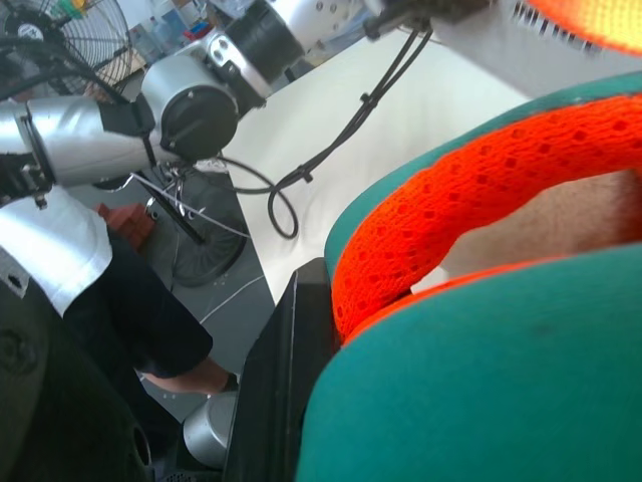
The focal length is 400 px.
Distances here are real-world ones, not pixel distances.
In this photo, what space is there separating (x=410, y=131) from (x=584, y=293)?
429mm

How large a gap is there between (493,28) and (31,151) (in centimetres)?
31.6

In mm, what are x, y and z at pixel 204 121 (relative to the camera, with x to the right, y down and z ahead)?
(-82, -88, 289)

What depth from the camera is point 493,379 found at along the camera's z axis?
0.173 feet

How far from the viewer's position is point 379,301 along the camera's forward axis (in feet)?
0.212

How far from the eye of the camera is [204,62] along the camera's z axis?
286 mm

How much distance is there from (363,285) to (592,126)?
42mm

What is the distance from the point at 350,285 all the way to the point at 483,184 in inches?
1.04

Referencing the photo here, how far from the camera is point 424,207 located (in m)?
0.063

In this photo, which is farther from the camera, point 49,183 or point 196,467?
point 196,467

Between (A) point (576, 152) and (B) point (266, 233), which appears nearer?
(A) point (576, 152)

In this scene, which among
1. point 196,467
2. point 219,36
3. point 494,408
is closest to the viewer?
point 494,408

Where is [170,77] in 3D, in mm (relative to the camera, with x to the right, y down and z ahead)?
(-103, -115, 278)

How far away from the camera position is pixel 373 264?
0.064 m

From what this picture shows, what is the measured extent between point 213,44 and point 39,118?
132mm

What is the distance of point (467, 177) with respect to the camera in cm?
6.1

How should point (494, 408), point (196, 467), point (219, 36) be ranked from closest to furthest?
point (494, 408) < point (219, 36) < point (196, 467)

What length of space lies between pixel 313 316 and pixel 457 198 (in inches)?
1.17

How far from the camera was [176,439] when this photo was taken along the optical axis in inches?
18.31

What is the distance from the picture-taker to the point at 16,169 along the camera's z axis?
0.273 meters

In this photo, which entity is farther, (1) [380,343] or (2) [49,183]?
(2) [49,183]

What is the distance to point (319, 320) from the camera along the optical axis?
0.213ft

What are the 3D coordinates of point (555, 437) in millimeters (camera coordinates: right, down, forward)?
(31, 25, 50)
